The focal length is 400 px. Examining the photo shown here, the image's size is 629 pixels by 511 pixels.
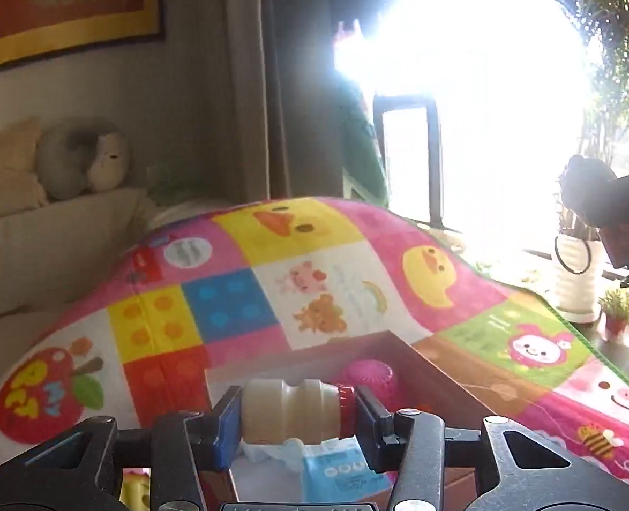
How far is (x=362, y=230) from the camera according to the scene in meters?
0.663

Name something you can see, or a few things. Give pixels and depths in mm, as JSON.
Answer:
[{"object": "open cardboard box", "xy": [434, 372], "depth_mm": 338}, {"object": "small beige drink bottle", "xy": [289, 411], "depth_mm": 114}, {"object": "blue-and-white packet", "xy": [337, 471], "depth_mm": 248}, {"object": "colourful patchwork play mat", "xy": [321, 275], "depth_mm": 570}]

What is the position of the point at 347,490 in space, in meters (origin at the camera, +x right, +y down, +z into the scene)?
(0.024, 0.155, 0.233)

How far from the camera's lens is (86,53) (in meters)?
1.069

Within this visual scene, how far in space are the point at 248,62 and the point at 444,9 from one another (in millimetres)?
1808

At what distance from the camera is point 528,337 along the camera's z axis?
52.5 cm

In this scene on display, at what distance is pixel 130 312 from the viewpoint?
446mm

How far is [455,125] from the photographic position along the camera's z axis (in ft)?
8.500

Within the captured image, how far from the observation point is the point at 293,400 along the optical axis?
116mm

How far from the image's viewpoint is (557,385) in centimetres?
39.8

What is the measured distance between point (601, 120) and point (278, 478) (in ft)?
6.248

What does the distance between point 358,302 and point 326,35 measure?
97.5 cm

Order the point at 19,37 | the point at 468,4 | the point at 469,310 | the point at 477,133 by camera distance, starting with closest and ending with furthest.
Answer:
1. the point at 469,310
2. the point at 19,37
3. the point at 468,4
4. the point at 477,133

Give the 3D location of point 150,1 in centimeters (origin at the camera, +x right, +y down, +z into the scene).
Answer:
(-55.2, -90.9, 111.4)

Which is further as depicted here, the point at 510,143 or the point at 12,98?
the point at 510,143

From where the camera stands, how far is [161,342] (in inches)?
16.80

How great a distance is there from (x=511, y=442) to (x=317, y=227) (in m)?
0.567

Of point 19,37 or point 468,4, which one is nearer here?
point 19,37
